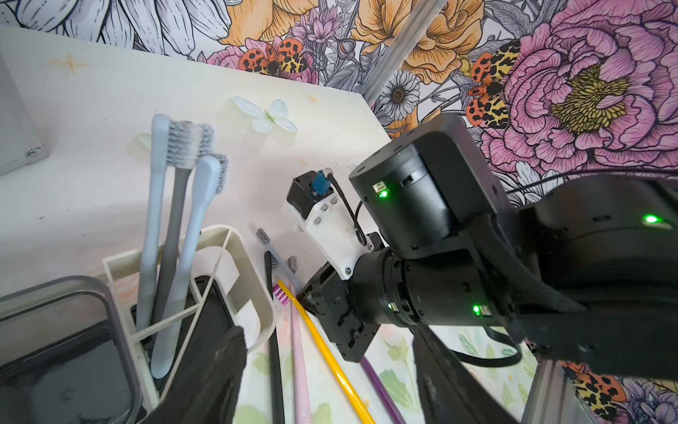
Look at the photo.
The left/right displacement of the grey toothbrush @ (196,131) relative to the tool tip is 2.2 inches to the left.
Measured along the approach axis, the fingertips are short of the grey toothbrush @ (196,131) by 1.6 inches.
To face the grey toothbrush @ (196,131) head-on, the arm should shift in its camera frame up.
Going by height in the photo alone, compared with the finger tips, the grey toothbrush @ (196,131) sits higher.
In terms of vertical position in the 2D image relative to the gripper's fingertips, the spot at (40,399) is further down.
